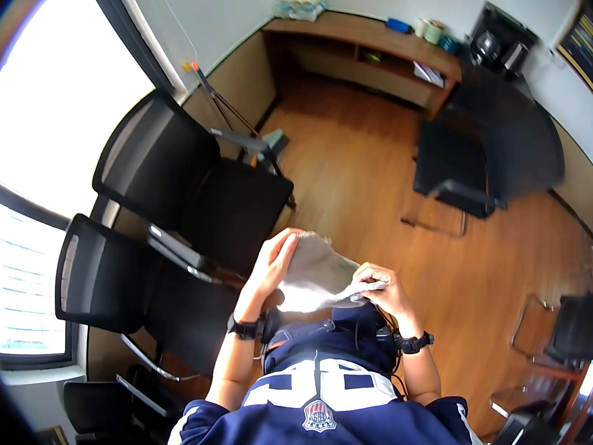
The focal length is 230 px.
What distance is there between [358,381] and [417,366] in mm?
174

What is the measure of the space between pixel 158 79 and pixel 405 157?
1583mm

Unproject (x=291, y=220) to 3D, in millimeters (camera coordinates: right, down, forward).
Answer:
(-33, -9, 1432)

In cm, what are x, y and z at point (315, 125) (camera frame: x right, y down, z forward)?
(13.3, -73.3, 161.2)

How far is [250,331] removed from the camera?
350 mm

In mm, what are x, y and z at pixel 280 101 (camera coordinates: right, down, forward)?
(-143, -984, 1677)

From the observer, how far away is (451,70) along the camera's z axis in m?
0.849

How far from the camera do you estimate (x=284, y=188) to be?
3.449 feet

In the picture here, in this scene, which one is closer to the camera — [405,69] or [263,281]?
[263,281]

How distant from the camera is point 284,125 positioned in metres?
1.632

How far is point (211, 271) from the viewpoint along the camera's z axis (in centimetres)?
87.1

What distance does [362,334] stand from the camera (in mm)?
442

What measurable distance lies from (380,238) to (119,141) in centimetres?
148.7

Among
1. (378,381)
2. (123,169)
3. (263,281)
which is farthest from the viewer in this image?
(123,169)

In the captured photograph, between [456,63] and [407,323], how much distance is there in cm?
141.9

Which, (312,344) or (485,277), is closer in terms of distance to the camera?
(312,344)

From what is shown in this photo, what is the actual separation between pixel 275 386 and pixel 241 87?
1454 millimetres

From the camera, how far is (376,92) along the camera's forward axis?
5.223 feet

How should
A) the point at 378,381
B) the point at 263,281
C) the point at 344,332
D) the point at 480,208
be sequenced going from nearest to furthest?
the point at 378,381
the point at 263,281
the point at 344,332
the point at 480,208

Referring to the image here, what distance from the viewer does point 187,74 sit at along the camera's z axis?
803 millimetres

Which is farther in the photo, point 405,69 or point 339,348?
point 405,69

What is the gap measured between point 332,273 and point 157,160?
923 mm

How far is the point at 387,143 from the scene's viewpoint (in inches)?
58.50
